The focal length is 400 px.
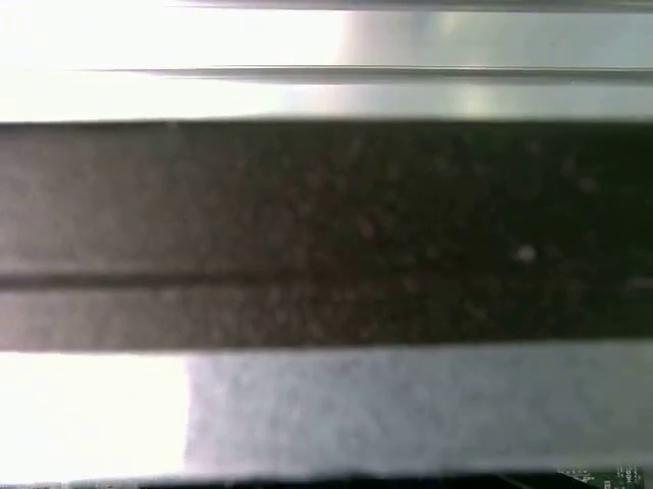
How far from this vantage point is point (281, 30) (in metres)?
0.20

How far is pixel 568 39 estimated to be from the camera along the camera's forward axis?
19.6 centimetres

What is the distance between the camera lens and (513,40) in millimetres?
196

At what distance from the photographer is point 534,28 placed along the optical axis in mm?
196

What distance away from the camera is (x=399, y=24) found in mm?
195

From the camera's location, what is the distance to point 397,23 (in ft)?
0.64

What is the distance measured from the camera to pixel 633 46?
0.648 ft

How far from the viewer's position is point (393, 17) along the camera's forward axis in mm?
195

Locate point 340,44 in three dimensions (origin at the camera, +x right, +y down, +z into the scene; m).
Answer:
(0.007, -0.100, 0.196)

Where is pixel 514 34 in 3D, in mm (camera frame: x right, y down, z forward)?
(93, -106, 196)

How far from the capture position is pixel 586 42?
19.7 centimetres

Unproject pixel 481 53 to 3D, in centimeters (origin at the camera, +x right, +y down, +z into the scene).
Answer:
(7.6, -9.7, 19.7)
